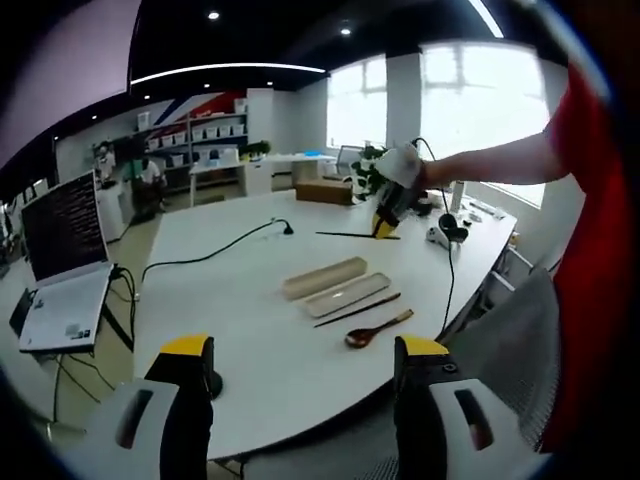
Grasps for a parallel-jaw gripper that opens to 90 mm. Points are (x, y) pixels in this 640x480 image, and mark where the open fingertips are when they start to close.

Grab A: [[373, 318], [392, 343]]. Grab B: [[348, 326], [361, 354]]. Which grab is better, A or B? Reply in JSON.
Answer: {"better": "B", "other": "misses"}

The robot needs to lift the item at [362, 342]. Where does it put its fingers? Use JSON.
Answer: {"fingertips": [[353, 327], [364, 350]]}

